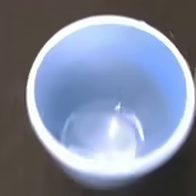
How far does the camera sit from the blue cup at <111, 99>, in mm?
It's roughly 275 mm from the lens.
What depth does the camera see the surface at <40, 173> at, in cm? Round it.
The surface at <40, 173> sits about 28 cm away.
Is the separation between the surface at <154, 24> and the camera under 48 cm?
Yes
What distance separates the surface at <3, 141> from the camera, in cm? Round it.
Close to 29 cm.
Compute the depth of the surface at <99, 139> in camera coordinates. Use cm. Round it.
I'd estimate 28 cm.
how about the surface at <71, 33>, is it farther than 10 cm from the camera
Yes
